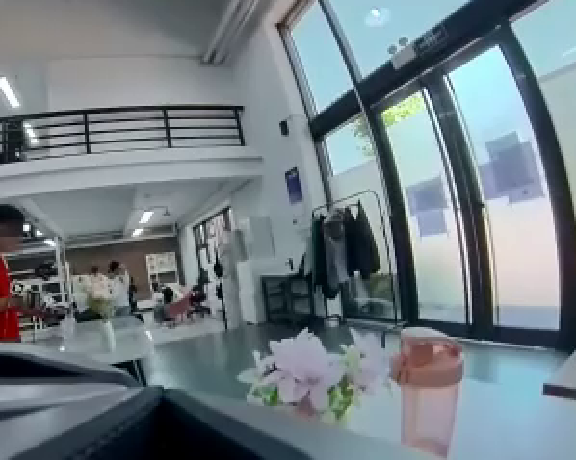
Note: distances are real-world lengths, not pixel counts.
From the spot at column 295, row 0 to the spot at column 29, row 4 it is 3.9 m.
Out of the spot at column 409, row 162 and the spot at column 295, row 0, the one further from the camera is the spot at column 295, row 0.
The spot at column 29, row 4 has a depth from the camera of 2.5 m.
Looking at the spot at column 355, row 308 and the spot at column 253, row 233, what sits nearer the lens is the spot at column 355, row 308.
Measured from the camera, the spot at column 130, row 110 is 3.8 m away.
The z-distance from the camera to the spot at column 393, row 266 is 3.3 m.
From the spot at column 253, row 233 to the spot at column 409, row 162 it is 2.5 m.
